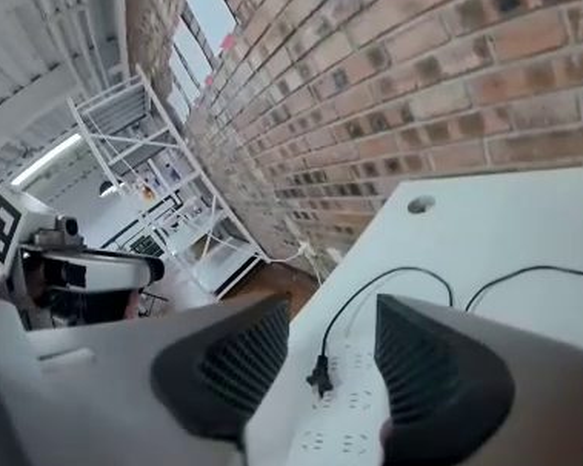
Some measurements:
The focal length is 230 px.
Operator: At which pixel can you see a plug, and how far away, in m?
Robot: (317, 374), 0.25 metres
